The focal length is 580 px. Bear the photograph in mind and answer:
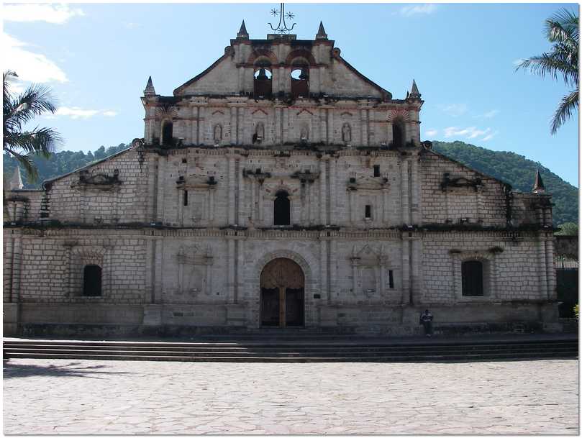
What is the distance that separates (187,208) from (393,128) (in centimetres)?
1186

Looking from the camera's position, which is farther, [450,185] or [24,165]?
[450,185]

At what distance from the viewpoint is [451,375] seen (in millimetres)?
19094

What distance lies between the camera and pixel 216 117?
99.0 ft

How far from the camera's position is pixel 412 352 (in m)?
23.8

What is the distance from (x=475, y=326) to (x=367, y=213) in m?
7.91

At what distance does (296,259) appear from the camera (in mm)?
29312

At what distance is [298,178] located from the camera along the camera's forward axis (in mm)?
29703

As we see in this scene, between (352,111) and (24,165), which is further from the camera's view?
(352,111)

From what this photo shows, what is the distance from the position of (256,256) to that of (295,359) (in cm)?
767

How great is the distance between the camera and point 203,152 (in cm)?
2975

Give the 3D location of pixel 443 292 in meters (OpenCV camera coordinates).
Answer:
(7.83, 3.77, 29.58)

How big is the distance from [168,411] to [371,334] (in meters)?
16.8

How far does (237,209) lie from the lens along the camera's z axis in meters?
29.4

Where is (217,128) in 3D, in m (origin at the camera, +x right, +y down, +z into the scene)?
(-3.83, -4.74, 30.09)

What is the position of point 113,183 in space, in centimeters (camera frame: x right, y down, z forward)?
(-912, -185, 2956)

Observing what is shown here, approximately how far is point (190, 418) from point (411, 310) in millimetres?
18543

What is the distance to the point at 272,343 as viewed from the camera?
24750mm

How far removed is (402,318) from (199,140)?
13829 millimetres

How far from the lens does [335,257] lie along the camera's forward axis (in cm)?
2925
